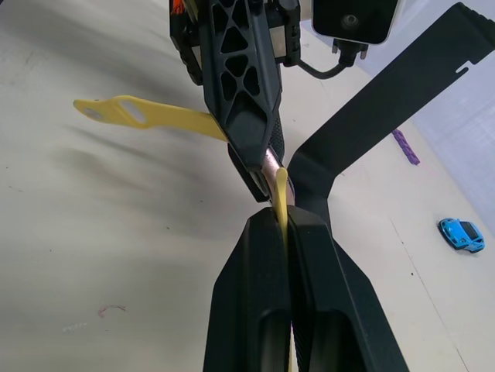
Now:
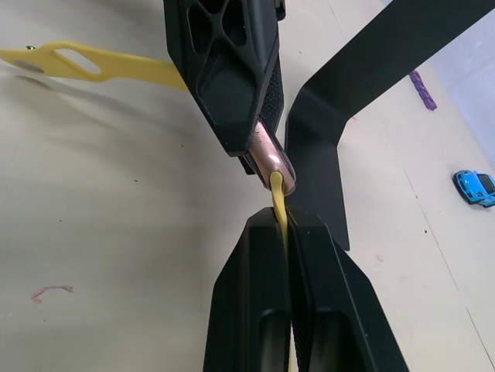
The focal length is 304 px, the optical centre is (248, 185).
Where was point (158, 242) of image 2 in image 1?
[185, 276]
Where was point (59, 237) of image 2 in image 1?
[115, 269]
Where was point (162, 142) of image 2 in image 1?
[186, 197]
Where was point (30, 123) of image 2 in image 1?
[93, 184]
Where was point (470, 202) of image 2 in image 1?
[456, 248]
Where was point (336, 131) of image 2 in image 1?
[326, 185]
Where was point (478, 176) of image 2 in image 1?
[461, 223]
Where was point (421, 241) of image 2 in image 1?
[407, 282]
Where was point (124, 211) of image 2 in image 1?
[159, 250]
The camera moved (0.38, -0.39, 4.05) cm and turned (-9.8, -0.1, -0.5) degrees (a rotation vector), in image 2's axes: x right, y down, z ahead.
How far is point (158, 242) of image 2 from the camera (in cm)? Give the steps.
Match in image 1: (185, 276)
Lens distortion: small
With the camera's turn undone = (185, 276) rotated by (9.8, 0.1, 0.5) degrees = (187, 221)
Disparity in x = 187 - 158 = 29 px
Pixels from centre = 187 - 248 = -61 px
Depth = (focal length · move right - pixels from centre · move ahead) / disparity = (304 · 0.38 - (-61) · 4.05) / 29 = (115.52 - (-247.05)) / 29 = 362.57 / 29 = 12.5 cm
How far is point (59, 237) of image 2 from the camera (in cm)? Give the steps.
Match in image 1: (115, 269)
Lens distortion: small
With the camera's turn undone = (115, 269) rotated by (9.8, 0.1, 0.5) degrees = (119, 214)
Disparity in x = 119 - 59 = 60 px
Pixels from centre = 119 - 248 = -129 px
Depth = (focal length · move right - pixels from centre · move ahead) / disparity = (304 · 0.38 - (-129) · 4.05) / 60 = (115.52 - (-522.45)) / 60 = 637.97 / 60 = 10.6 cm
